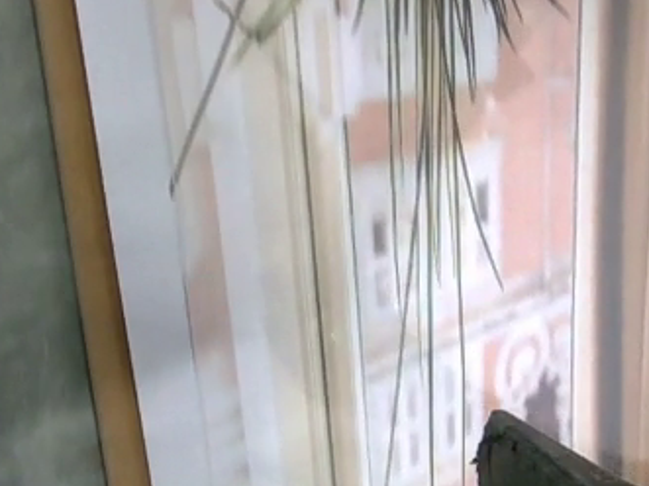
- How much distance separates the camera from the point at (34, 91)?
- 6.7 inches
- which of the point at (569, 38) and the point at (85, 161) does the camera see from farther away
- the point at (569, 38)
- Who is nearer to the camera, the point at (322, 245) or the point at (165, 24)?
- the point at (165, 24)
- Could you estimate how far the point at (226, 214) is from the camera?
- 7.9 inches
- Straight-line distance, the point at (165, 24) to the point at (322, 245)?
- 2.7 inches
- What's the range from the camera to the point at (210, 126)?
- 7.6 inches
